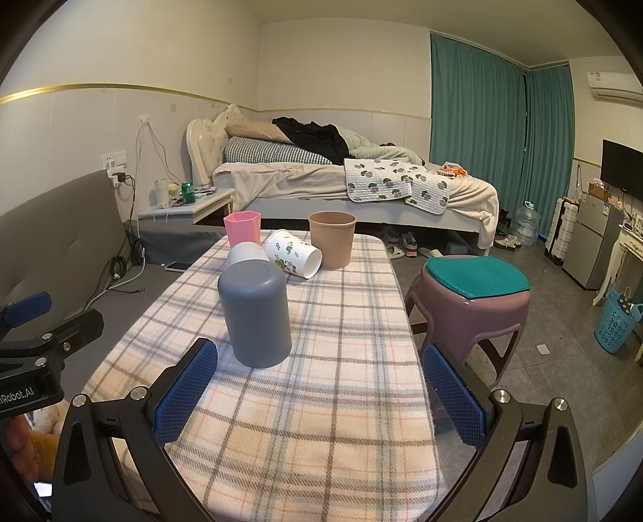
I'd like the distance from the camera to the purple stool. Report lengths in centimeters. Round it. Number only. Answer: 46
Would a ruler show the tan cup at 331,229 as wider than 5 centimeters? Answer yes or no. Answer: Yes.
Measure how far the plain white cup at 244,251 and the purple stool at 458,323 are from each other. Report lengths in centimeters. Round it. Number only. Answer: 44
